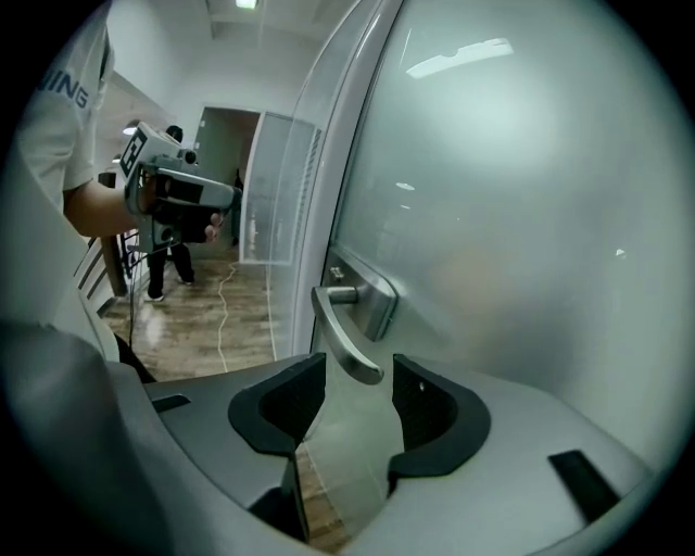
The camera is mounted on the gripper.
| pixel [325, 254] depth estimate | 287 mm |
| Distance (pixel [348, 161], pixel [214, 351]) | 1478 mm |
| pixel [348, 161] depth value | 234 mm |
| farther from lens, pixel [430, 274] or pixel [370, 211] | pixel [370, 211] |
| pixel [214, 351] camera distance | 975 mm |
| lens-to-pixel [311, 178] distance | 262 mm |
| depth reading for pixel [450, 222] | 115 mm |
